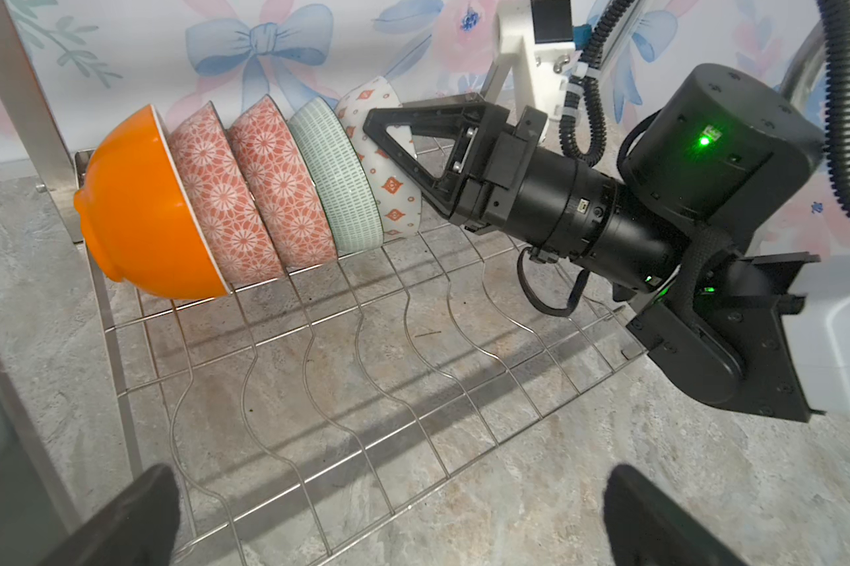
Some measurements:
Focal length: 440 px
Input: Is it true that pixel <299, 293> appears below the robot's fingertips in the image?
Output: no
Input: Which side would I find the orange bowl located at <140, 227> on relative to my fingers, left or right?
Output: left
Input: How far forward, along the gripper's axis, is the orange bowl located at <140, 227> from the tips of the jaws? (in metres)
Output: 0.148
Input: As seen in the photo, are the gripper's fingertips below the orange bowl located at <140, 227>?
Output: yes
